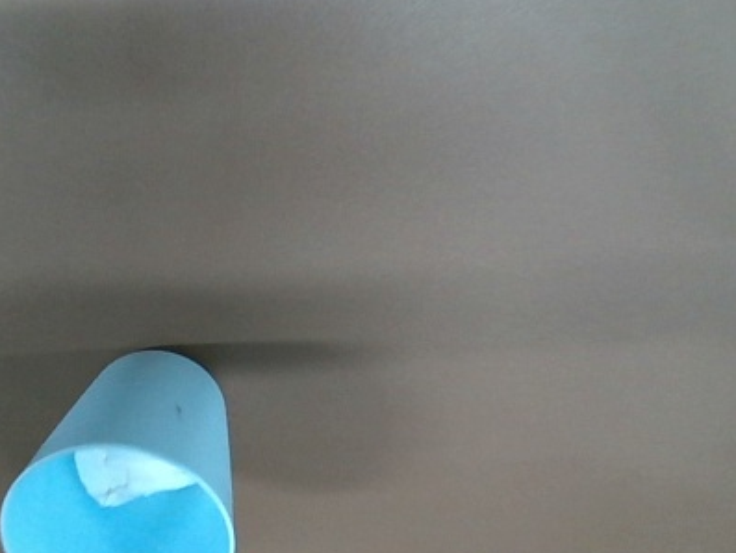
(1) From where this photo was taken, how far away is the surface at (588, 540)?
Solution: 34.5 centimetres
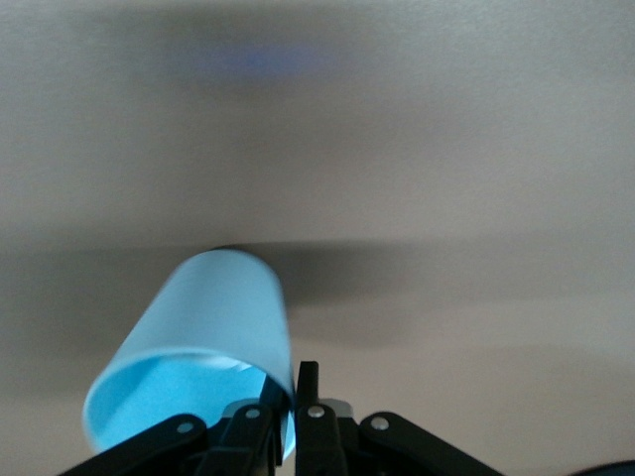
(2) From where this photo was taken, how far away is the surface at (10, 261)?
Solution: 19.9 centimetres
